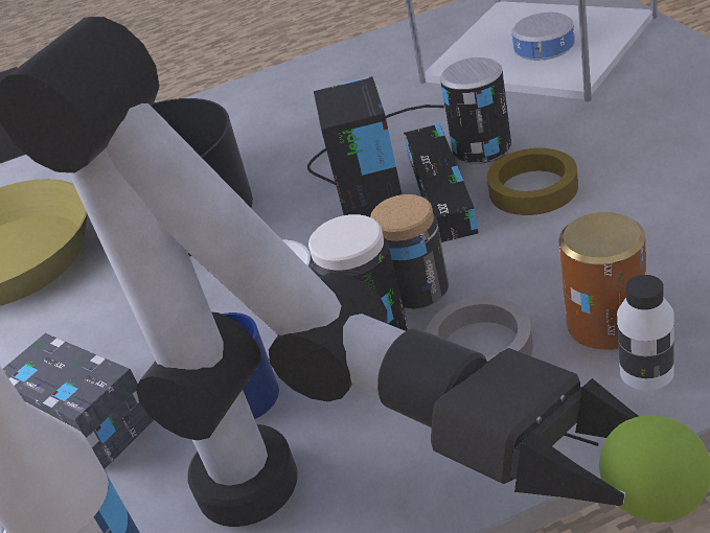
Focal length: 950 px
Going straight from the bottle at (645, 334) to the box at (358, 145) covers 0.38 metres.
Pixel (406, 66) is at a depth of 1.42 metres.
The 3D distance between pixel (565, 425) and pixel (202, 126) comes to 0.74 metres.
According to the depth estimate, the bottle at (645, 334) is 0.79 metres from the camera.
